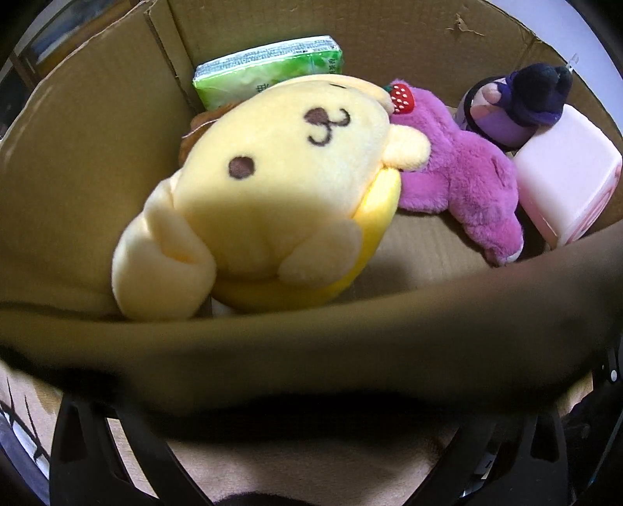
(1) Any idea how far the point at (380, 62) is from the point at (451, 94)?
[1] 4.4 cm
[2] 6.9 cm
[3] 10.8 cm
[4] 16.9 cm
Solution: 2
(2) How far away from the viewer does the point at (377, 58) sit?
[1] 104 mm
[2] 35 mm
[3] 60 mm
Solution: 1
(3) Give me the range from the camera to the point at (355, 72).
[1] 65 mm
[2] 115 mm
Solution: 2
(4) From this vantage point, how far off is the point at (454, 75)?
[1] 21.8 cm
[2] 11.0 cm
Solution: 2
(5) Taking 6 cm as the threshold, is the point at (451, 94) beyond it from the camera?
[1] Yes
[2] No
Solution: 1
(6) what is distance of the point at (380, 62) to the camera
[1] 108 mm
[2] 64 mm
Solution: 1
